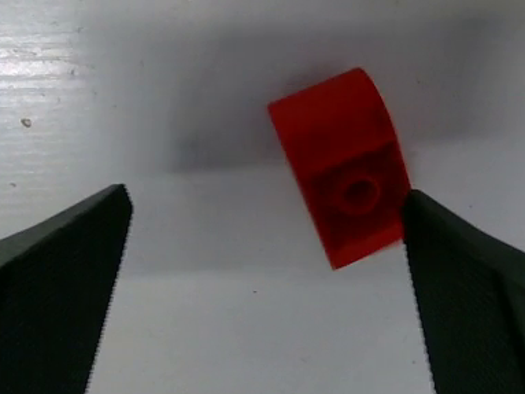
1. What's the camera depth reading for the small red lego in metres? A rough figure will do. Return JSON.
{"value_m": 0.15}
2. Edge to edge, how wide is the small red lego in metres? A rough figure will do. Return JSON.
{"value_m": 0.03}
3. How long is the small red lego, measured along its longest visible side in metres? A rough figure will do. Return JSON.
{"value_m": 0.06}
